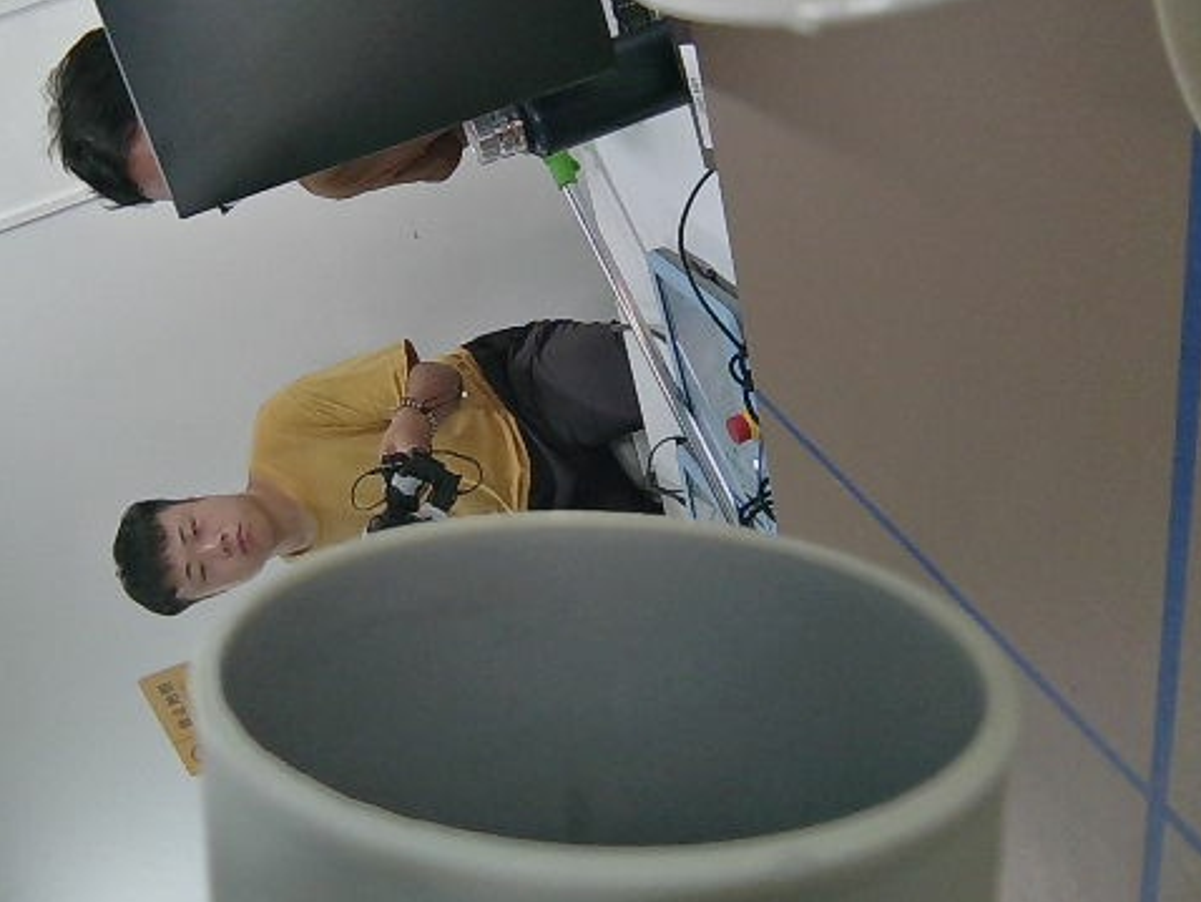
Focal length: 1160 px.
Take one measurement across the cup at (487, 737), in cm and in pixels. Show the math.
Actual span ~ 7.9 cm
Edge pixels: (199, 737), (1013, 737)
Apparent span = 1013 - 199 = 814 px
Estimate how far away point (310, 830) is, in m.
0.089
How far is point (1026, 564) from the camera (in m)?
0.584
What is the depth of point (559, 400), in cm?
200.4
